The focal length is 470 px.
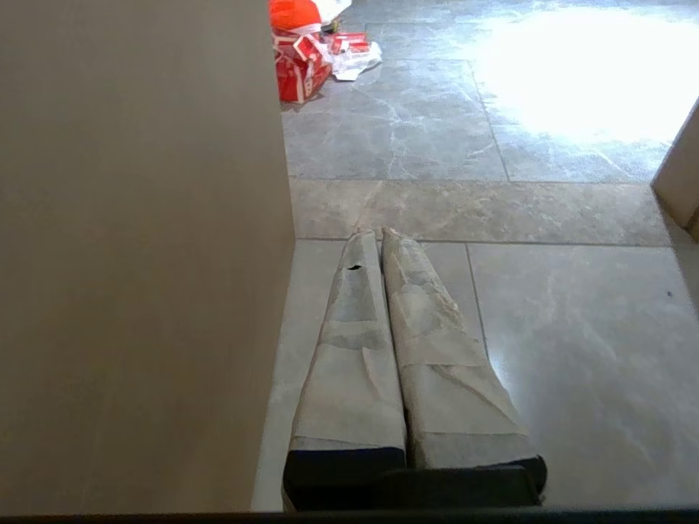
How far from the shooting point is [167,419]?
40.6 cm

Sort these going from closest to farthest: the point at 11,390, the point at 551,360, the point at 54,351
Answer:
the point at 11,390
the point at 54,351
the point at 551,360

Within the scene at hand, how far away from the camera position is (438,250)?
1.113 meters

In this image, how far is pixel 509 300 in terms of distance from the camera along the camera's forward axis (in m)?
1.003

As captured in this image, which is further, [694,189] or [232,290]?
[694,189]

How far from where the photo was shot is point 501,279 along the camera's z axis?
1048mm

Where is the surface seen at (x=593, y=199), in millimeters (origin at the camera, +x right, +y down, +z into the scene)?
(628, -161, 1248)

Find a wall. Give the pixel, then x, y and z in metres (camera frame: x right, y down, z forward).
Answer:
(75, 255), at (-0.161, -0.004, 0.274)

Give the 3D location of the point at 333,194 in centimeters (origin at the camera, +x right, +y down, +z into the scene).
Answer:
(-4.3, -17.8, 127.0)

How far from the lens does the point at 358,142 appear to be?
145.9cm

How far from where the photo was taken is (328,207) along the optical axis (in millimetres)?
1229

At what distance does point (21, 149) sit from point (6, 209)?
32 mm

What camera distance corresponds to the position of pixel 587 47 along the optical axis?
6.462 feet

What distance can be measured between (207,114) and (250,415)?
1.418ft

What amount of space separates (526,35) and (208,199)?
201.5 cm

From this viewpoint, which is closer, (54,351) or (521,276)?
(54,351)

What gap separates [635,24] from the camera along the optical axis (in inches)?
84.76

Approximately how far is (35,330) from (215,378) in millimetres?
316
